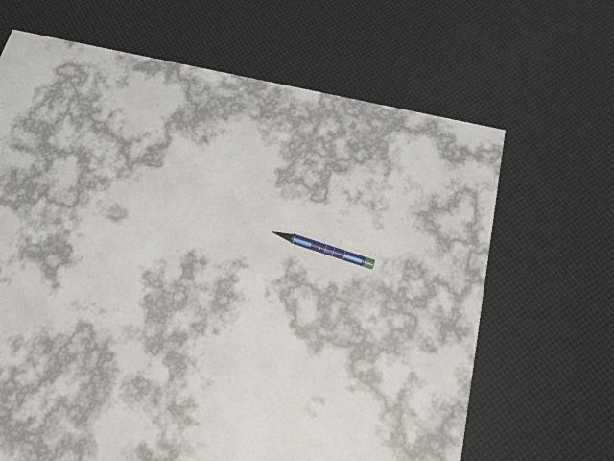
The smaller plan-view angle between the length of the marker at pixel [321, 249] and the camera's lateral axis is 18°.
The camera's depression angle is 75°.
